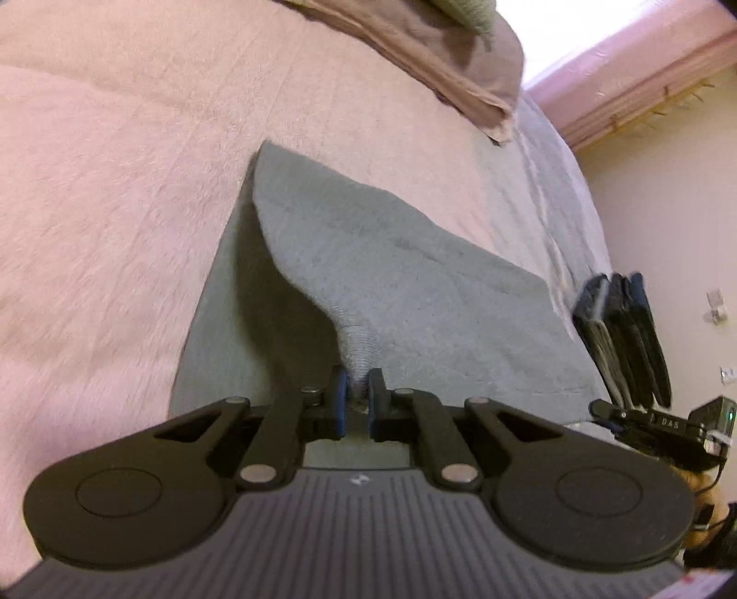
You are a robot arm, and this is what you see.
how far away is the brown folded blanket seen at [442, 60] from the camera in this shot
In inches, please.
19.7in from the camera.
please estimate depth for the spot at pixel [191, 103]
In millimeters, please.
It's 260mm away.
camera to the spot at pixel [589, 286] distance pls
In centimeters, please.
70.5cm.
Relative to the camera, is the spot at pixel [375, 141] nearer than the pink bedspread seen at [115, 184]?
No
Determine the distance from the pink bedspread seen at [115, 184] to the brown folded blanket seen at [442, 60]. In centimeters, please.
Around 56.8cm, point to point.
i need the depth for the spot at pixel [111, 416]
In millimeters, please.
Close to 158mm.
